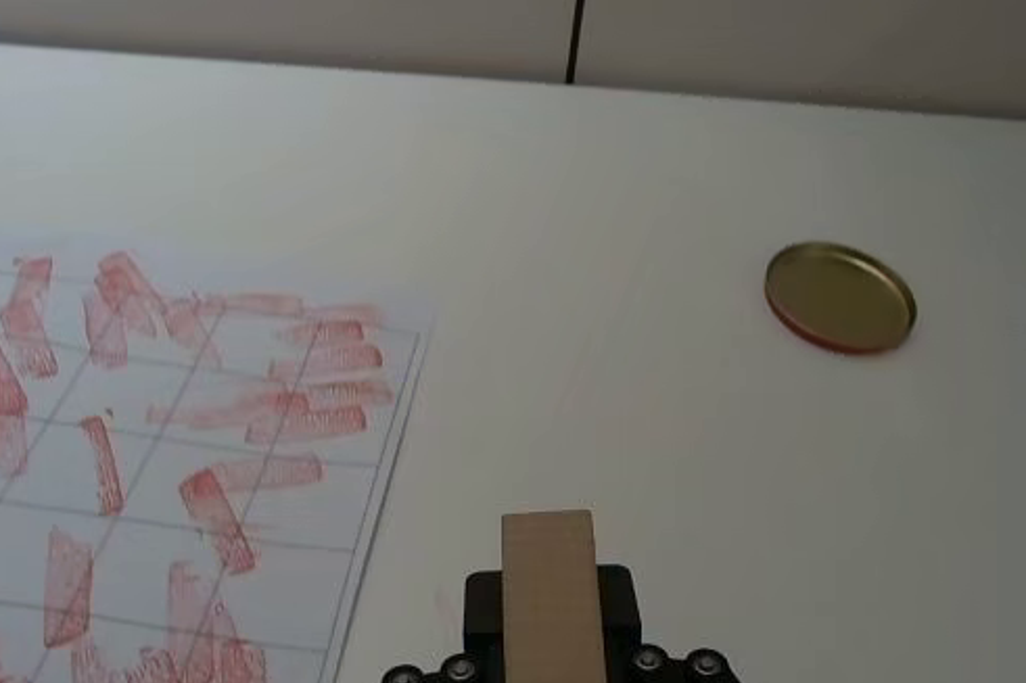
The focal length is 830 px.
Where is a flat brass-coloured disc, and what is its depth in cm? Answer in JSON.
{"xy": [841, 295], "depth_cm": 35.3}
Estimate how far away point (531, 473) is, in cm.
28.6
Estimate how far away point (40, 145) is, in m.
0.374
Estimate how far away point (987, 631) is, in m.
0.262
